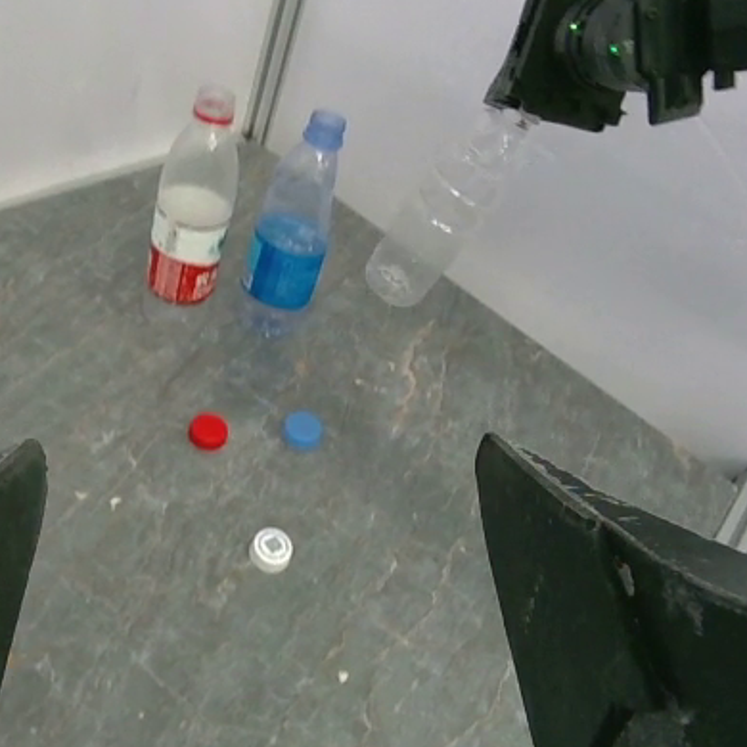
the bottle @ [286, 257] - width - 6 cm
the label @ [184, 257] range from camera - 62 cm
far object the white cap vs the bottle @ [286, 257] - The bottle
